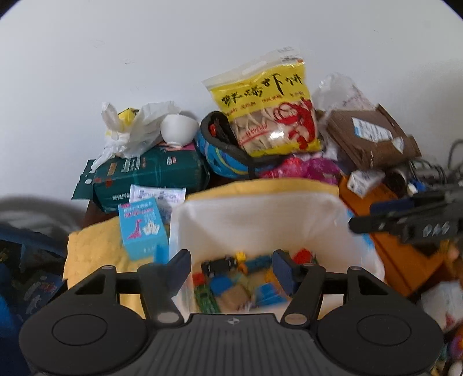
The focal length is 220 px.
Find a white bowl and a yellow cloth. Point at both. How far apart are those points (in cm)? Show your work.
White bowl: pixel (178, 130), depth ~ 48.3 cm
Yellow cloth: pixel (93, 249), depth ~ 34.6 cm
Gap across the image ~ 29.6 cm
Depth gap = 48.3 - 34.6 = 13.7 cm
Total distance = sqrt(gap across the image**2 + depth gap**2) = sqrt(29.6**2 + 13.7**2) = 32.6 cm
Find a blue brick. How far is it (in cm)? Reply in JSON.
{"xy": [268, 292], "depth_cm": 33.8}
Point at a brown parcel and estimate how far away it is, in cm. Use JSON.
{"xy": [370, 136], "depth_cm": 44.5}
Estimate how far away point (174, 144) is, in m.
0.510
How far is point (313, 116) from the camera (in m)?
0.481
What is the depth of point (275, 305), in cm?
32.3
